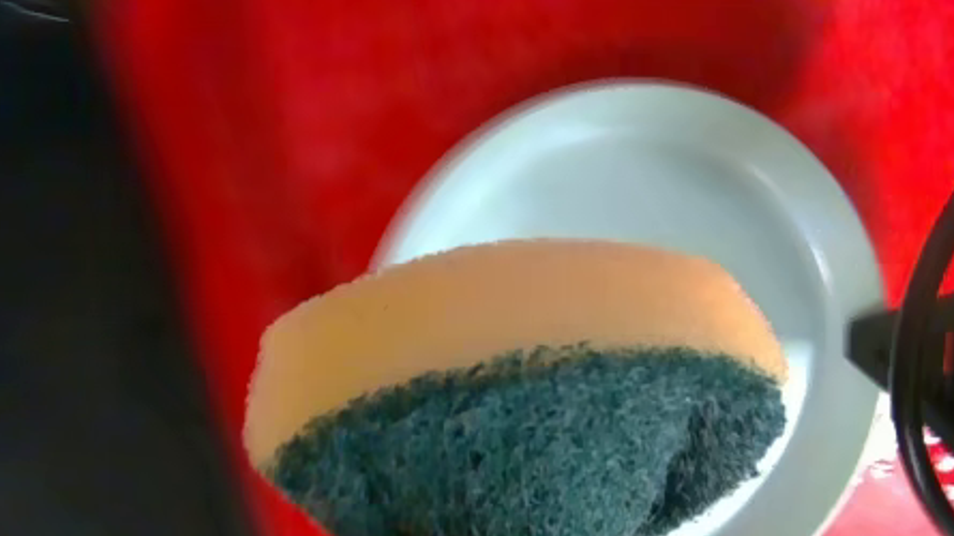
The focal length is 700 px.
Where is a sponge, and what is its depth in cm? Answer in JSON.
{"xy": [517, 395], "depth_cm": 6.5}
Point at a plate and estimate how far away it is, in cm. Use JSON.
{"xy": [642, 161], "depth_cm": 23.9}
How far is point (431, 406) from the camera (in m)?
0.065
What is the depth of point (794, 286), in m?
0.256
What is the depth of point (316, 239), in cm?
21.9
